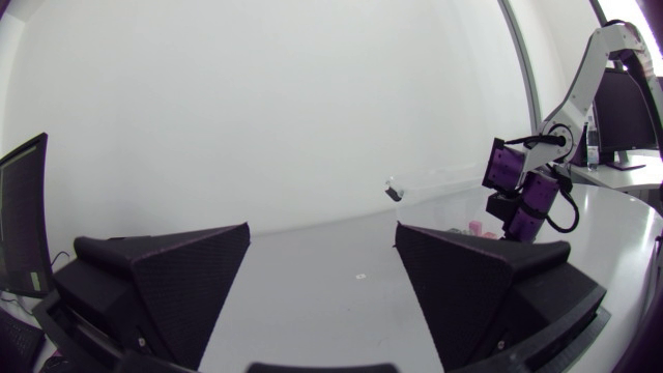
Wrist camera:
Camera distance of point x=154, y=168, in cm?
70.2
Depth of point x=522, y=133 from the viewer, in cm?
97.1
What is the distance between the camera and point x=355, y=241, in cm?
62.1
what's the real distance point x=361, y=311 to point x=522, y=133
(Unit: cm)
133.8
